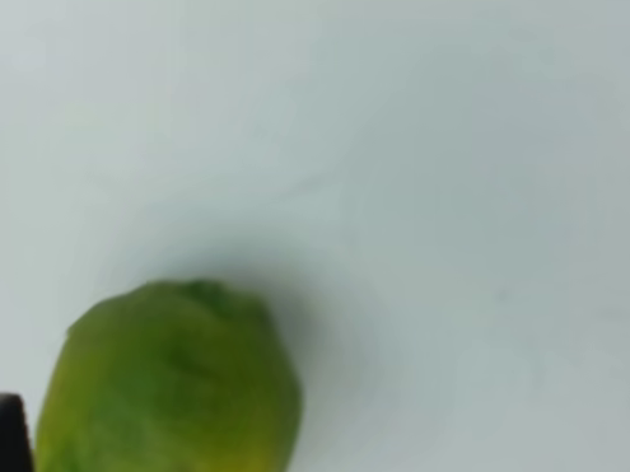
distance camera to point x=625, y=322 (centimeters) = 23
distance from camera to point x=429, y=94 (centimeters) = 22
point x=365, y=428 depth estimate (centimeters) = 23
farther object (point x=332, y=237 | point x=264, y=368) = point x=332, y=237
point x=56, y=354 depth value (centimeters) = 23
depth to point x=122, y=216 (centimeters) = 22
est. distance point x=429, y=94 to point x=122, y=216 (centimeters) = 9
